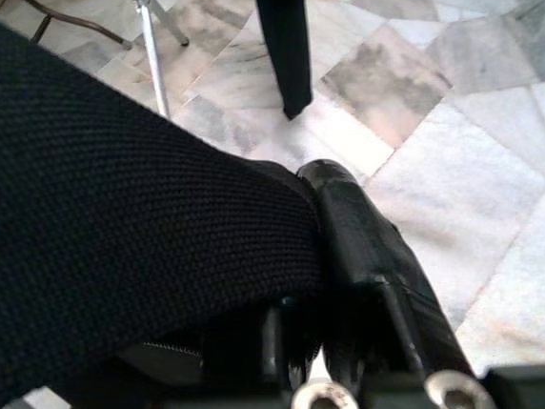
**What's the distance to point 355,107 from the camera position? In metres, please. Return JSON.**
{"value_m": 1.021}

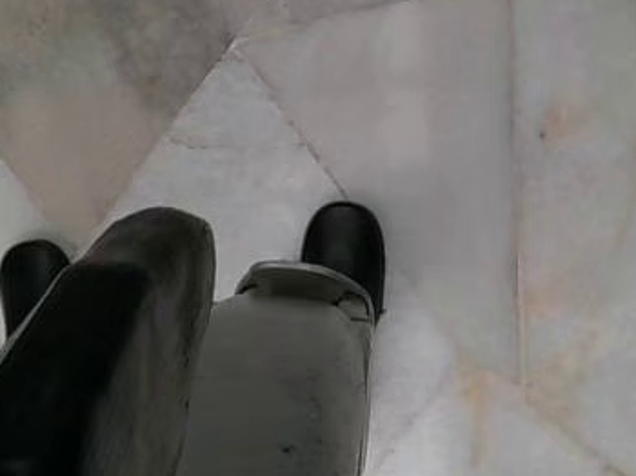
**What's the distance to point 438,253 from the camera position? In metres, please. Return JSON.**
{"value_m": 0.622}

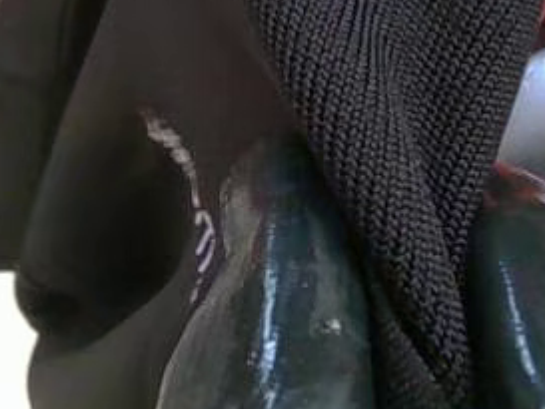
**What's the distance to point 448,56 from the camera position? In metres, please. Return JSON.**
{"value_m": 0.077}

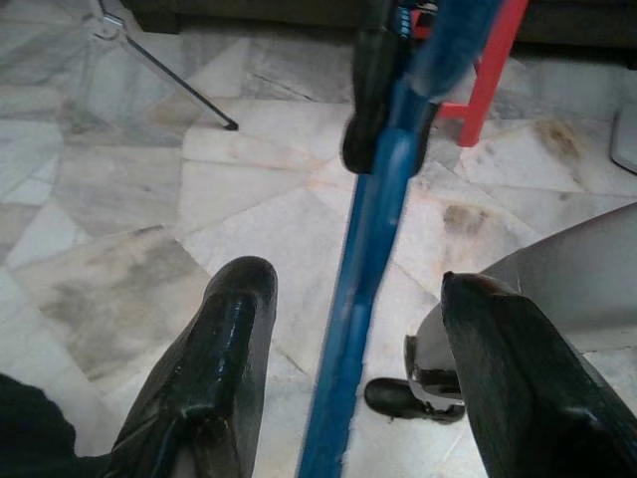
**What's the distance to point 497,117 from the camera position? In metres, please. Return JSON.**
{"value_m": 1.135}

